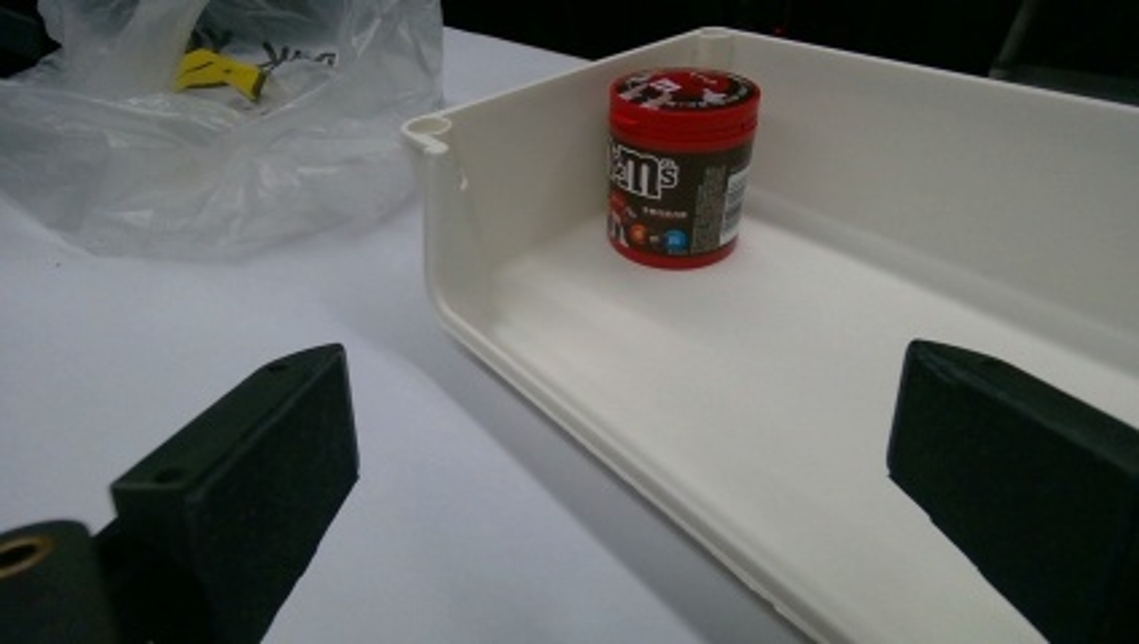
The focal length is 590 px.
<question>Any idea how wide the jar is?</question>
<answer>around 5.9 centimetres</answer>
<question>Please estimate the real-world length of the jar, taking its longest visible dimension.</question>
<answer>around 8.9 centimetres</answer>
<question>The jar at column 683, row 167 and the tray at column 444, row 132: distance?</question>
<answer>around 10.0 centimetres</answer>
<question>Give the depth of the jar relative to the camera.</question>
<answer>around 24.8 centimetres</answer>
<question>Please report the distance between the lens and the tray.</question>
<answer>around 21.9 centimetres</answer>
